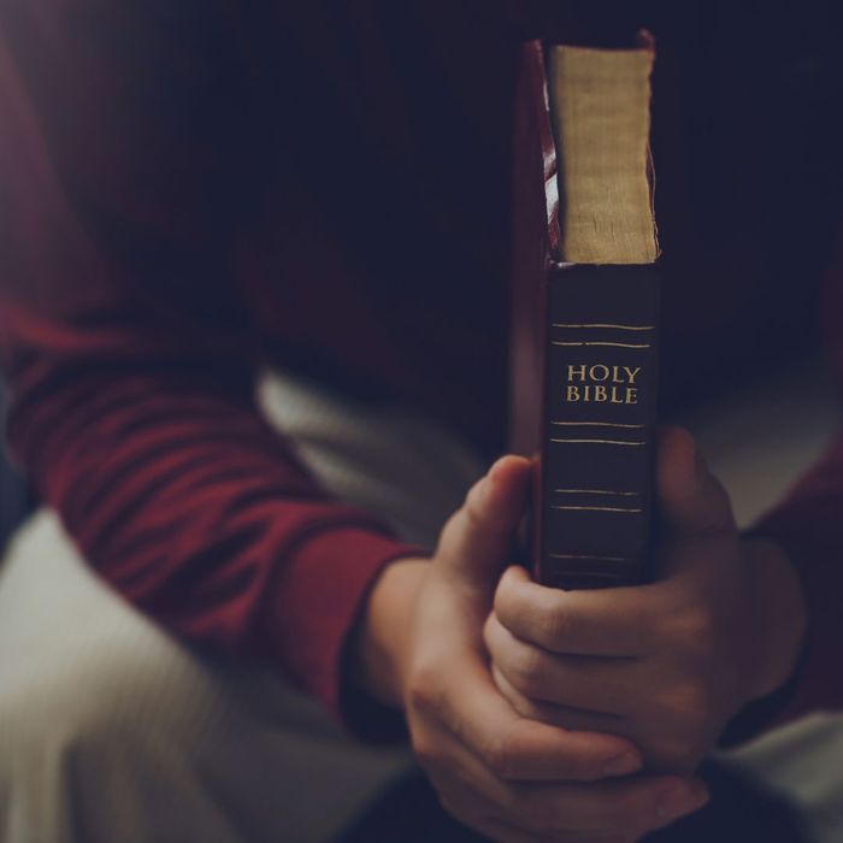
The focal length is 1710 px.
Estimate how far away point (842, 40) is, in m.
0.63
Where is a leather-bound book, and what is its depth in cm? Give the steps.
Location: (588, 308)
Endpoints: (583, 48), (593, 583)
Size in the image = sqrt((593 - 583)^2 + (583 - 48)^2) = 535 px
Actual size ≈ 15.5 cm
Depth = focal length * actual size / size in the image = 1710 * 15.5 / 535 = 49.5 cm
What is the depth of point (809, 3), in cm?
62.1
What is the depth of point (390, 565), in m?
0.66
